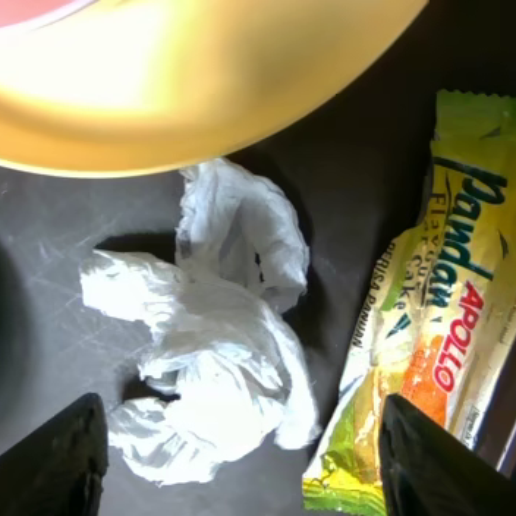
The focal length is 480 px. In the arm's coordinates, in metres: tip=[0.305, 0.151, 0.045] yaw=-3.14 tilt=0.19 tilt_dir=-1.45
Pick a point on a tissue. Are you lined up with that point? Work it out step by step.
Tissue: pixel (213, 359)
Where the gripper would land: (240, 364)
Error right in the image ≈ -0.007 m
Error up in the image ≈ 0.001 m
Image right, in the arm's axes = (cos(yaw), sin(yaw)) = (cos(-3.14), sin(-3.14)) = (-1.000, -0.002)
Image up, in the arm's axes = (-sin(yaw), cos(yaw)) = (0.002, -1.000)
Move = error right · image right + error up · image up = -0.007 · (-1.000, -0.002) + 0.001 · (0.002, -1.000) = (0.007, -0.001) m
New position = tip + move = (0.305, 0.151) + (0.007, -0.001) = (0.312, 0.150) m
Length of the move = √(0.007² + (-0.001)²) = 0.007 m
Lined up (within 0.02 m)? 0.007 < 0.02, so yes
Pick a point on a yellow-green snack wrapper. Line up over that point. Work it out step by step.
Yellow-green snack wrapper: pixel (461, 293)
Where the gripper would land: (240, 364)
Error right in the image ≈ 0.059 m
Error up in the image ≈ 0.018 m
Image right, in the arm's axes = (cos(yaw), sin(yaw)) = (cos(-3.14), sin(-3.14)) = (-1.000, -0.002)
Image up, in the arm's axes = (-sin(yaw), cos(yaw)) = (0.002, -1.000)
Move = error right · image right + error up · image up = 0.059 · (-1.000, -0.002) + 0.018 · (0.002, -1.000) = (-0.059, -0.018) m
New position = tip + move = (0.305, 0.151) + (-0.059, -0.018) = (0.246, 0.133) m
Length of the move = √((-0.059)² + (-0.018)²) = 0.062 m
Lined up to begin with (within 0.02 m)? 0.062 ≥ 0.02, so no
